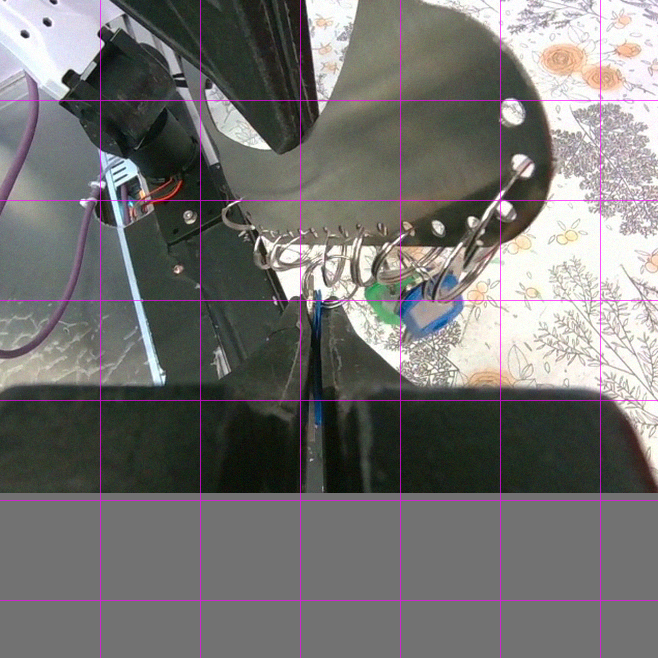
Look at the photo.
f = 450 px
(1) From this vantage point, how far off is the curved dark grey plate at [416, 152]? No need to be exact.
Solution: 8 cm
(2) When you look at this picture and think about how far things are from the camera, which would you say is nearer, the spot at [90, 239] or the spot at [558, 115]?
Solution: The spot at [558, 115]
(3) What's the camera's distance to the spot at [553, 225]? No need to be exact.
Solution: 37 cm
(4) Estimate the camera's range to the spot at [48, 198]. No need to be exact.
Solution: 52 cm
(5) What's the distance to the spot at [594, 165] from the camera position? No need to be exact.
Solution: 38 cm
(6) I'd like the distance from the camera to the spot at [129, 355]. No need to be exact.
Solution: 41 cm
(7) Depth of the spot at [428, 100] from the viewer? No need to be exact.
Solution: 8 cm
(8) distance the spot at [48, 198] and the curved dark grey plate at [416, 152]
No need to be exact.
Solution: 56 cm
